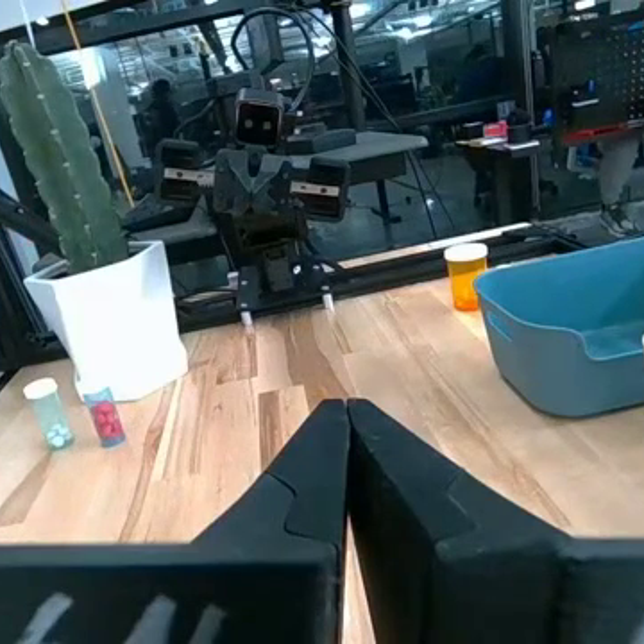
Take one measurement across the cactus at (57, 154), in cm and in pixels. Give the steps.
Physical size: about 6.4 cm
Edge pixels: (29, 166), (90, 141)
Apparent size = sqrt((90 - 29)^2 + (166 - 141)^2) = 66 px
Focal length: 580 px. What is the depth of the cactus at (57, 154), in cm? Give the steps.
Distance = focal length * physical size / apparent size = 580 * 6.4 / 66 = 56.2 cm
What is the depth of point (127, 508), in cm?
42.1
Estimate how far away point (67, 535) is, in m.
0.403
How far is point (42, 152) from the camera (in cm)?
55.5
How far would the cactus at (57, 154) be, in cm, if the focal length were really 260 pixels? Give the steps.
Distance = focal length * physical size / apparent size = 260 * 6.4 / 66 = 25.2 cm
